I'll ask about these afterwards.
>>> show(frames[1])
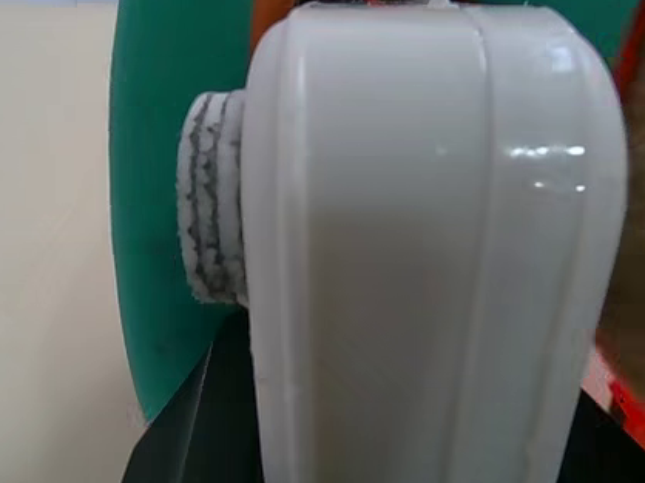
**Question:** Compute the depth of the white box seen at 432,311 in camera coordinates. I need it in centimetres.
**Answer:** about 5.6 centimeters

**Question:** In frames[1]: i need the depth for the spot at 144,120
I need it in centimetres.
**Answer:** about 7.8 centimeters

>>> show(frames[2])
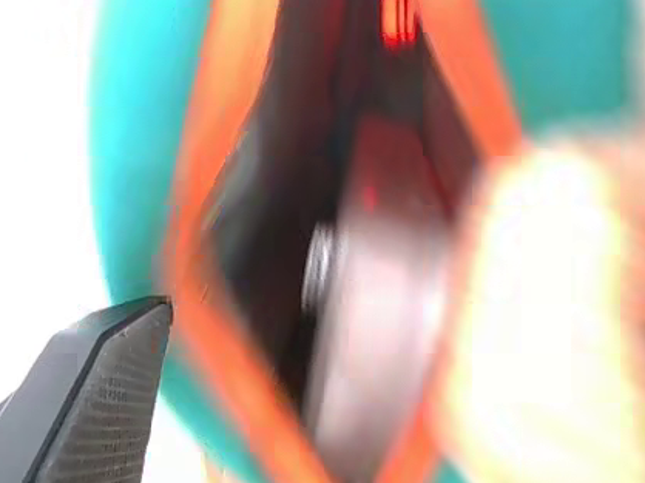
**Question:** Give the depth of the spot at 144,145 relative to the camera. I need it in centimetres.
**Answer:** about 10.0 centimeters

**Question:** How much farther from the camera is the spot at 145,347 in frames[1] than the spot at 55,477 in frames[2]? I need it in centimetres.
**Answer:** 2.8 centimeters

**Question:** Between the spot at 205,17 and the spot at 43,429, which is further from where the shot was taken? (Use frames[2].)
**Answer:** the spot at 205,17

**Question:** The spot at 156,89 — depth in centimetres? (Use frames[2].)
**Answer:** about 9.9 centimeters

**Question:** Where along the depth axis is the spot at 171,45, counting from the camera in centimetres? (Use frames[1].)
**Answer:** about 7.7 centimeters

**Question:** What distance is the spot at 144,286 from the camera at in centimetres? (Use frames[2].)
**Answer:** about 10.8 centimeters

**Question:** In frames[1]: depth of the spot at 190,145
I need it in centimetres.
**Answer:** about 6.5 centimeters

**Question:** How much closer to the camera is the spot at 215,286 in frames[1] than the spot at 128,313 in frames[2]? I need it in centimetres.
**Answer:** 2.5 centimeters

